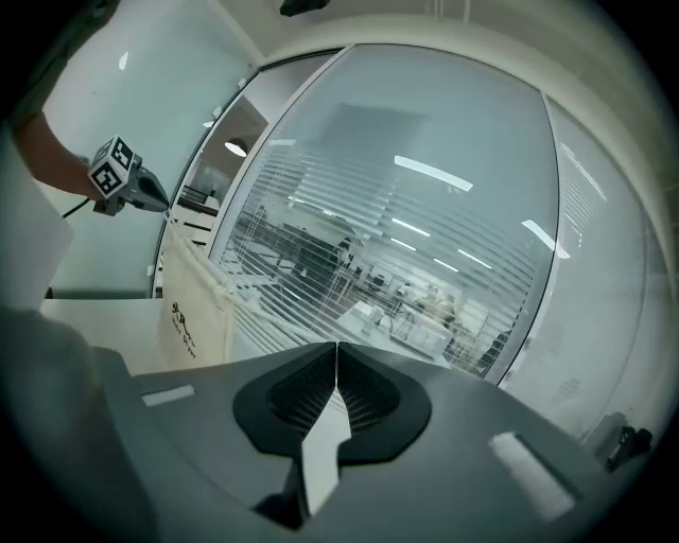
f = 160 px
In this photo, of the spot at pixel (482, 275) and the spot at pixel (226, 143), the more distant one is the spot at pixel (226, 143).
The distance separating the spot at pixel (206, 173) and the spot at pixel (204, 181) is roughly eighteen centimetres.
Along the camera's viewing axis, the spot at pixel (333, 298) is forty-four centimetres out.
The distance of the spot at pixel (226, 143) from the spot at pixel (450, 305) is about four hundred four centimetres.
Of the spot at pixel (204, 181) and the spot at pixel (466, 152), the more remote from the camera is the spot at pixel (204, 181).
From the camera's viewpoint, the farther of the spot at pixel (450, 305) and the spot at pixel (206, 173) is the spot at pixel (206, 173).
